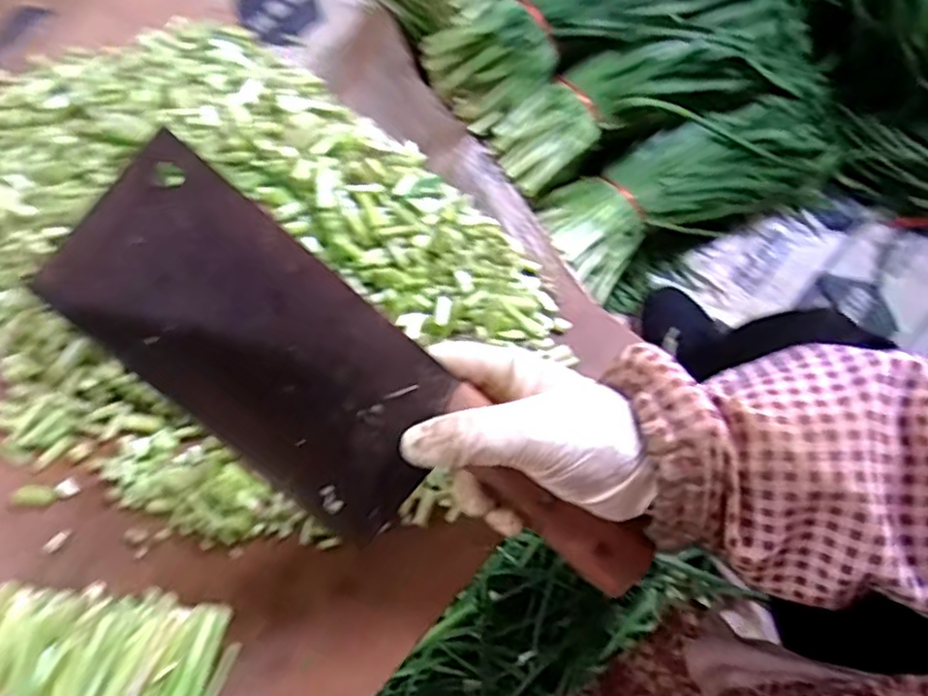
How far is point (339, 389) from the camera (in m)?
0.30
